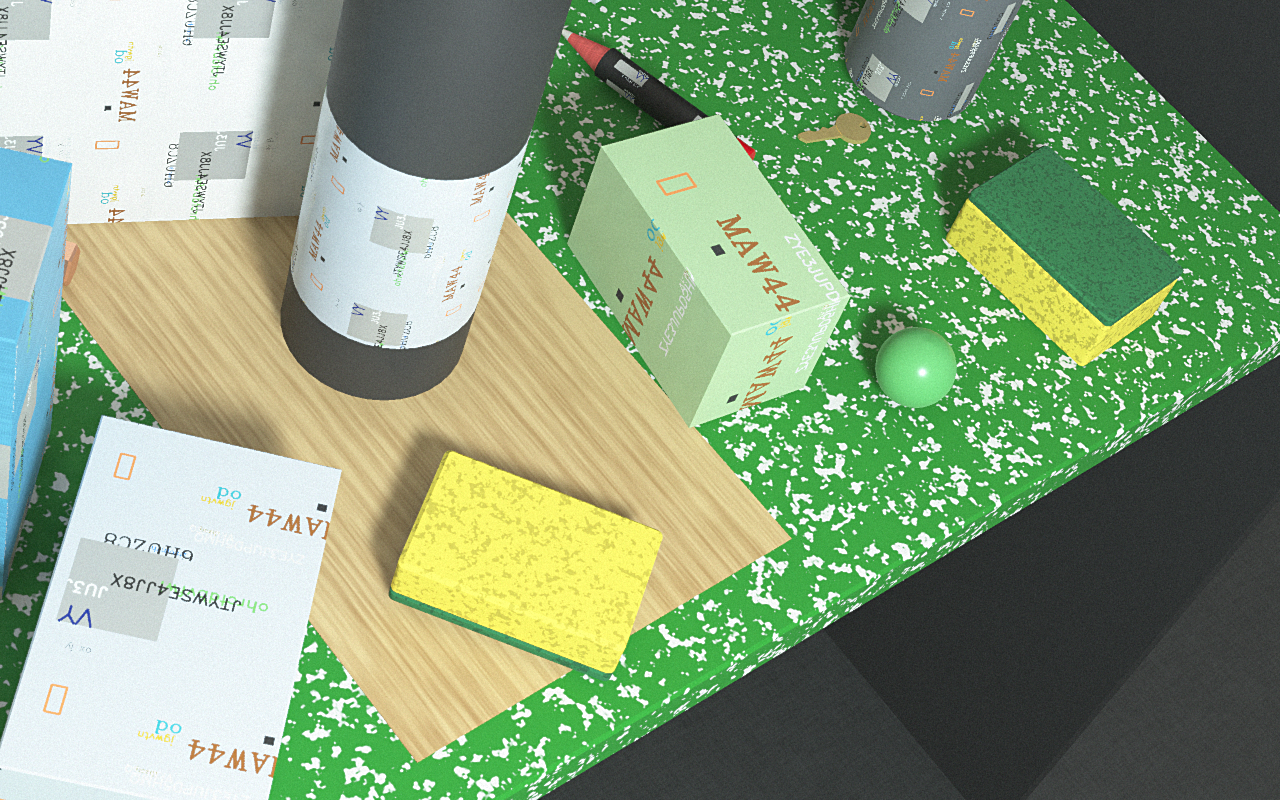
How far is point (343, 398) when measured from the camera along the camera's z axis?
1.053 m

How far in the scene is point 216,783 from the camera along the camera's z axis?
2.804 feet

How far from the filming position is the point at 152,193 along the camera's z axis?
42.08 inches

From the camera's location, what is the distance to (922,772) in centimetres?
197.5

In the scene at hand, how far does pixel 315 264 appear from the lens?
100.5 centimetres

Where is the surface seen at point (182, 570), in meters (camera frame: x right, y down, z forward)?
(-0.181, 0.067, 0.904)

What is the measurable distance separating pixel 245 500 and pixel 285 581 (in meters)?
0.041

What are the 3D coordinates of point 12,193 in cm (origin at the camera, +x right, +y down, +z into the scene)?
(-23.3, -7.7, 85.0)

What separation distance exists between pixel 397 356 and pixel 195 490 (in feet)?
0.452

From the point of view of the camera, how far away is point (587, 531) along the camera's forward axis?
100.7 centimetres

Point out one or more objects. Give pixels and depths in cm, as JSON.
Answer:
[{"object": "sponge", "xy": [526, 565], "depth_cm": 98.8}, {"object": "key", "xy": [841, 130], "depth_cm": 123.7}]

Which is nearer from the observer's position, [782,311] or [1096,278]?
[782,311]

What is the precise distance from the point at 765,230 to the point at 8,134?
347 millimetres

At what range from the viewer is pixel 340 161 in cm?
95.0

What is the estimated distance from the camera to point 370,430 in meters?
1.046

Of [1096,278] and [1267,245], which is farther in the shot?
[1267,245]

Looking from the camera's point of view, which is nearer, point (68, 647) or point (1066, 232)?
point (68, 647)

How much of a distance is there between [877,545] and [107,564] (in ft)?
1.213
